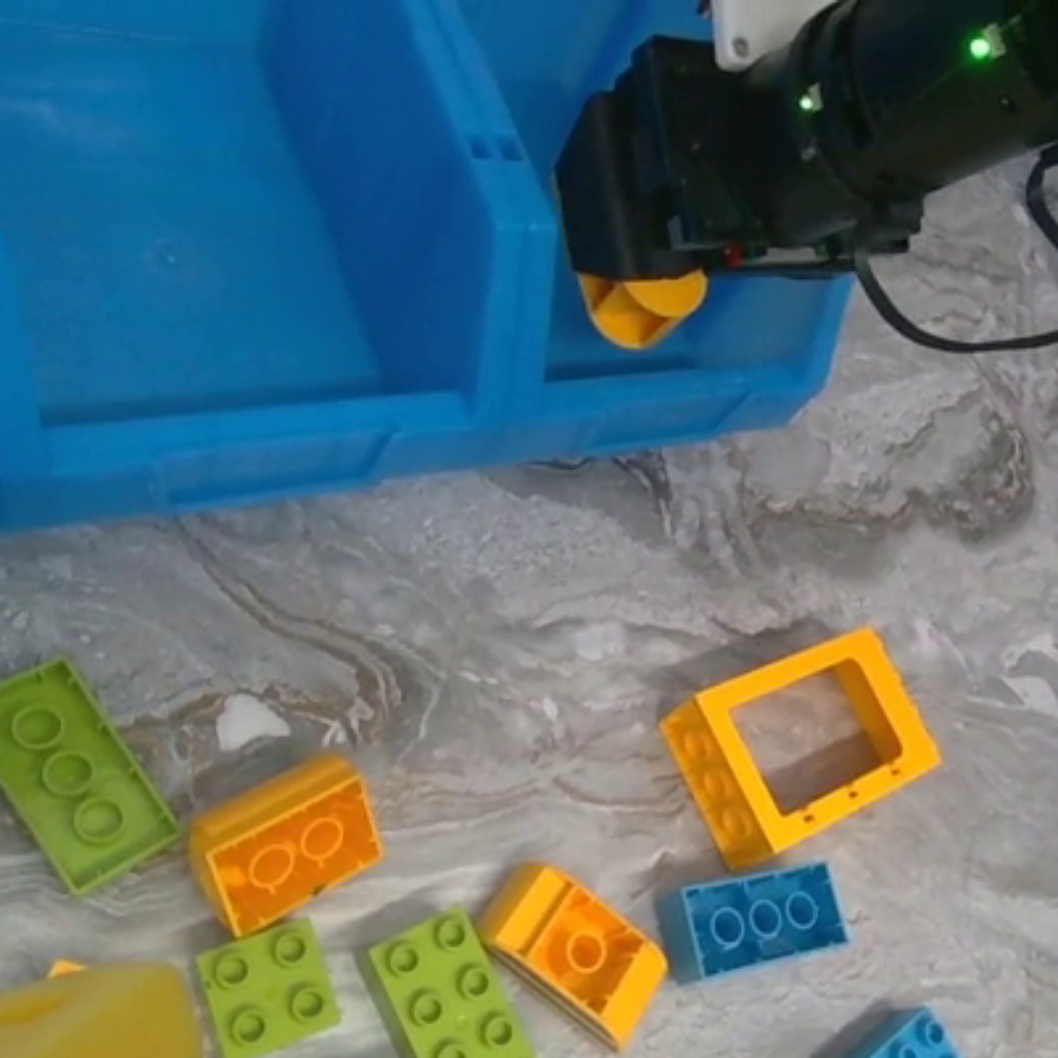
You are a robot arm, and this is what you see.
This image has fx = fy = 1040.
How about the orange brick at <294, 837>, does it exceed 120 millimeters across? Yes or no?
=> no
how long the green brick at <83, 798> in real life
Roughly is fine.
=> Maybe 64 millimeters.
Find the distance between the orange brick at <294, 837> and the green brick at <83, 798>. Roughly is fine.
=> roughly 60 millimeters
